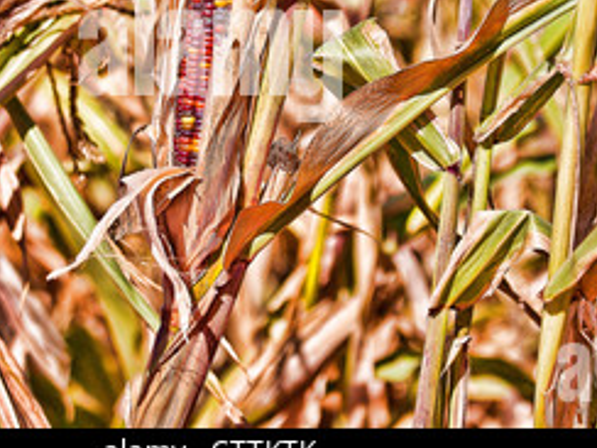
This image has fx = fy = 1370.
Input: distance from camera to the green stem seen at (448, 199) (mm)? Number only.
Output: 977
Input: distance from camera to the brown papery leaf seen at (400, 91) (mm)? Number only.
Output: 939
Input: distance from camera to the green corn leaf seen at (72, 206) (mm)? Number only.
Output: 1098
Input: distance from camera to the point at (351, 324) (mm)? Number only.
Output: 1362
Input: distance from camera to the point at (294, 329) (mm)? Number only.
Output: 1383
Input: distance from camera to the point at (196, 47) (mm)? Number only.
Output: 964
